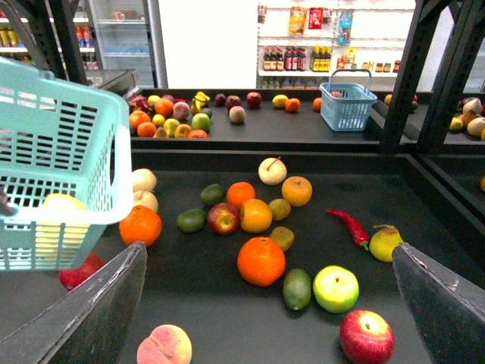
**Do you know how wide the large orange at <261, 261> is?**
94 mm

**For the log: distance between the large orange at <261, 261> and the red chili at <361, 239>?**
265 mm

